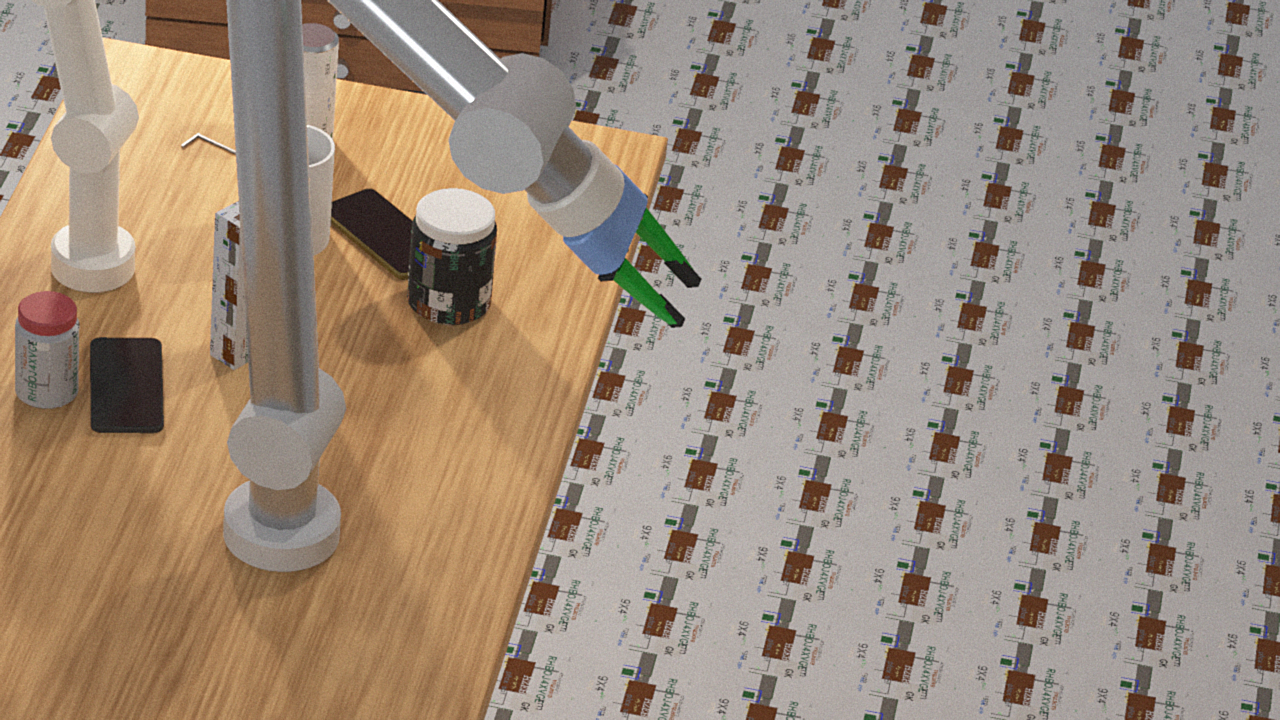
- How much deeper does the phone at (375,228) sit in the image than point (243,261)?
- 59 centimetres.
- In this image, which is closer: the jar at (47,350) or point (990,413)?
- The jar at (47,350).
- How far does point (56,622) lie from the point of view of this shot?
- 398 centimetres.
- So how far away from us is point (268,531) in this picture?
- 405 centimetres.
- What's the camera depth reading for point (248,117)?
- 380 centimetres.
- Measure the straight-line distance from point (70,40) to the jar at (47,350).
- 30 centimetres.
- how far away is point (534,169) from the camera in this shot
- 362 centimetres.
- Camera-to-point (70,40) range?
- 423 centimetres.
